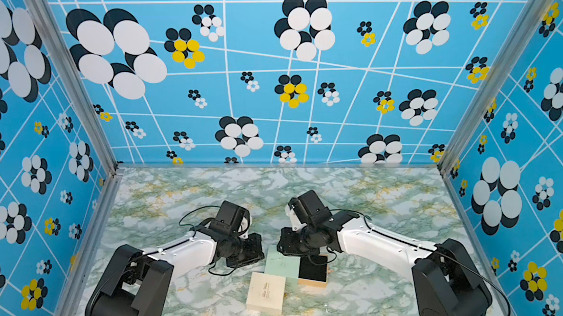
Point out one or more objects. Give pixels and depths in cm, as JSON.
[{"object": "cream drawer jewelry box", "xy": [265, 292], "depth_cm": 89.4}]
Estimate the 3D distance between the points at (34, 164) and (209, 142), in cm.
52.4
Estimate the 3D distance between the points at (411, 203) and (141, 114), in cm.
90.8
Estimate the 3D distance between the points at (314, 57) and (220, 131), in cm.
38.2
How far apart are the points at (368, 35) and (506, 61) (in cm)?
37.4
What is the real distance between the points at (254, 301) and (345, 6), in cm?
77.4
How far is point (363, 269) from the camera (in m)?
0.975
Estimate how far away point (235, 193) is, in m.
1.152
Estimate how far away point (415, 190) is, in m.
1.160
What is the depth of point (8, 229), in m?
0.772
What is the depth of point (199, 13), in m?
0.880
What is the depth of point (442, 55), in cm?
95.5
